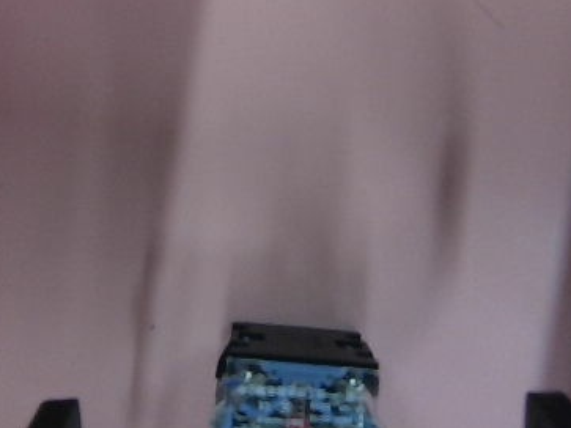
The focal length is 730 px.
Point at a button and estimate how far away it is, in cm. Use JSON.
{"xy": [296, 422], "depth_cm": 15.3}
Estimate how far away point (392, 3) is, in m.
0.179
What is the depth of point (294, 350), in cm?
16.0
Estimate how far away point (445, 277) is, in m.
0.182
